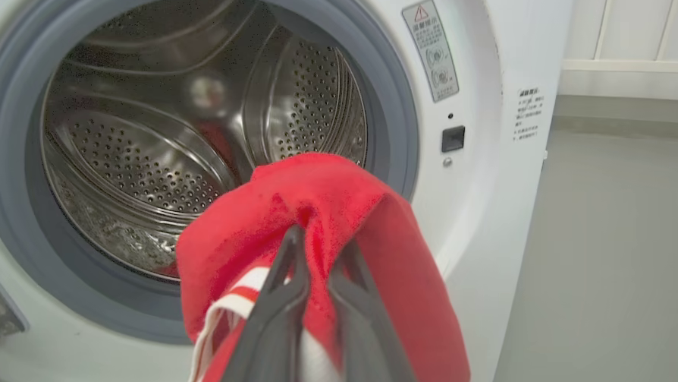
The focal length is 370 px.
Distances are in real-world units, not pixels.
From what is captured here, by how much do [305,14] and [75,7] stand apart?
0.142m

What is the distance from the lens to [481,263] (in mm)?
422

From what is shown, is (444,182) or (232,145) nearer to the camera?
(444,182)

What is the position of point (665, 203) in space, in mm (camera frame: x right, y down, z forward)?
(869, 34, 1001)

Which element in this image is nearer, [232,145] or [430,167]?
[430,167]

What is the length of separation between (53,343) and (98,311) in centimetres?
5.3

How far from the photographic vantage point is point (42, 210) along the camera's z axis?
11.17 inches

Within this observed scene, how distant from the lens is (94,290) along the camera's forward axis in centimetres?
30.5

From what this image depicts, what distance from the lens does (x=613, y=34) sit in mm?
1512

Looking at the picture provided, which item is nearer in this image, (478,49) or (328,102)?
(478,49)

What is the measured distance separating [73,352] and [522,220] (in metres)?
0.465

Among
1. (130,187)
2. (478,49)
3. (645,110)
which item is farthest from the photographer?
(645,110)

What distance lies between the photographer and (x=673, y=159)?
3.907 ft

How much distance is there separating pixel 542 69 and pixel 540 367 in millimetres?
547

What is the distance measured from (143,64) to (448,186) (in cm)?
48.7

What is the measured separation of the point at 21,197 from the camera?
25.5cm

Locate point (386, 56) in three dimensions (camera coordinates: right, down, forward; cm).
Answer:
(3.6, -10.4, 29.9)

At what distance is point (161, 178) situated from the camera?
0.666 meters

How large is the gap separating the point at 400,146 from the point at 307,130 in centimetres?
41.0

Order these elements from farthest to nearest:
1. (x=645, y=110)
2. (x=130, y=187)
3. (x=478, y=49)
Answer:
(x=645, y=110), (x=130, y=187), (x=478, y=49)

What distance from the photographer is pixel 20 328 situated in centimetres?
29.2

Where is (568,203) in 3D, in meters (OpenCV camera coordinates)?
(0.635, 0.035, 1.054)

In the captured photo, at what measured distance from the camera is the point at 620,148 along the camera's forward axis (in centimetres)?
129.5
